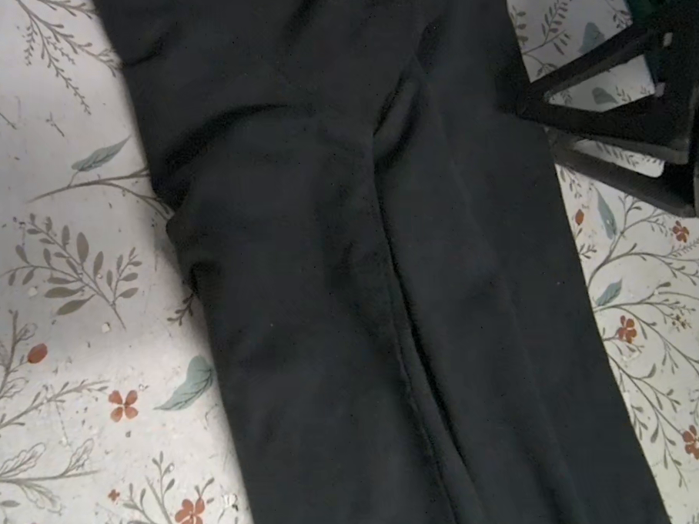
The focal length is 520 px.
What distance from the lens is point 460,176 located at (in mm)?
299

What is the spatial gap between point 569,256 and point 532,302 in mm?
40

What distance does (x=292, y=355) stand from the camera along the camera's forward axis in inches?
9.15

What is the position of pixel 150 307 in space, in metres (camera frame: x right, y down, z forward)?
(-0.085, 0.018, 0.207)

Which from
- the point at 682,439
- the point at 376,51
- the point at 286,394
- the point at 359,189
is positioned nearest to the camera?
the point at 286,394

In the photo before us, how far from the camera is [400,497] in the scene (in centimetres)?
24.2

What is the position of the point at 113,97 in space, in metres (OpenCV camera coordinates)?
(-0.105, -0.069, 0.214)

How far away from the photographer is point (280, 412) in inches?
8.87

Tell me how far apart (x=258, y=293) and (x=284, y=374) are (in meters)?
0.04

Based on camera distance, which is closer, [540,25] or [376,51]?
[376,51]

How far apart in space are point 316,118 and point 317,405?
13.0 cm

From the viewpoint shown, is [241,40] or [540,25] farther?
[540,25]

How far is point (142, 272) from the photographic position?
20.7 cm

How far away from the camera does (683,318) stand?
1.289 feet

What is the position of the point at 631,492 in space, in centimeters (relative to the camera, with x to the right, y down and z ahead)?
(14.4, 11.6, 32.0)

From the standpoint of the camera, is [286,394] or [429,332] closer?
[286,394]

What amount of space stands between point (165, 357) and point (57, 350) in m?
0.04

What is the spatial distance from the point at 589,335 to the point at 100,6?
302mm

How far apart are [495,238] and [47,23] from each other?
24.3 cm

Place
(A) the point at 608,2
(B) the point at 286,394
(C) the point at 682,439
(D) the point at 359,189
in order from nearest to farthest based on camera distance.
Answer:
(B) the point at 286,394
(D) the point at 359,189
(C) the point at 682,439
(A) the point at 608,2

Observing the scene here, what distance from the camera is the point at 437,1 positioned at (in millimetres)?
312

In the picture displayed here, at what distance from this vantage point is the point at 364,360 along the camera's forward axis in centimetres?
24.9

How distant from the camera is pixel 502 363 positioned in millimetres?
284
